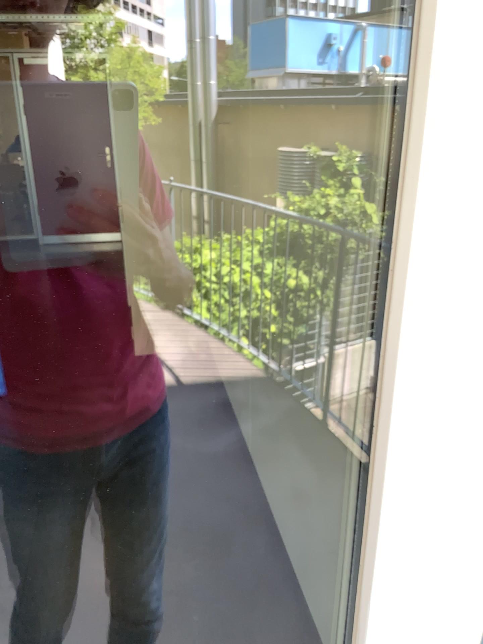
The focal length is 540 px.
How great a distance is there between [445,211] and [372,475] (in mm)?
223

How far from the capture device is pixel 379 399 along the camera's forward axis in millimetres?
426

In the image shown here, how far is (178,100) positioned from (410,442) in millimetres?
3111

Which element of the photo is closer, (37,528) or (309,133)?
(37,528)

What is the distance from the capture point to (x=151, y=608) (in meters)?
1.39

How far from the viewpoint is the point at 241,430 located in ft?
7.86

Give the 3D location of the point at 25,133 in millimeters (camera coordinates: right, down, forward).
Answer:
(-266, -224, 667)

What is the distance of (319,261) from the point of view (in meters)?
1.39

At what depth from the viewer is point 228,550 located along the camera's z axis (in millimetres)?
2008

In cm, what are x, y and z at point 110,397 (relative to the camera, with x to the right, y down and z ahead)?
(-25, 16, 103)

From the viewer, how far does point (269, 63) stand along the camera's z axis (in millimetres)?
1682

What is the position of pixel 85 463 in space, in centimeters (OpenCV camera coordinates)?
(-31, 29, 106)

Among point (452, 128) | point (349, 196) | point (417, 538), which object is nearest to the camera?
point (452, 128)

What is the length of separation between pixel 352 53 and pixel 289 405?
3.56ft

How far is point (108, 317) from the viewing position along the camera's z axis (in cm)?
99

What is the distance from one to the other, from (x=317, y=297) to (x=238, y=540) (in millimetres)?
1118

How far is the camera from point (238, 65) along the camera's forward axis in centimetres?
201

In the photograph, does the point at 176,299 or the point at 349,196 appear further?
the point at 349,196

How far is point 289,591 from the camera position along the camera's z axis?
5.98 ft

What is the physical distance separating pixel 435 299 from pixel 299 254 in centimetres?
119

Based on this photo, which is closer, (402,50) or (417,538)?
(402,50)

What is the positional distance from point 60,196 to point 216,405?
7.68 feet

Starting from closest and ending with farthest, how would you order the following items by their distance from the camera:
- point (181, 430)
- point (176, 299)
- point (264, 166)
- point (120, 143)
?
point (120, 143)
point (176, 299)
point (264, 166)
point (181, 430)
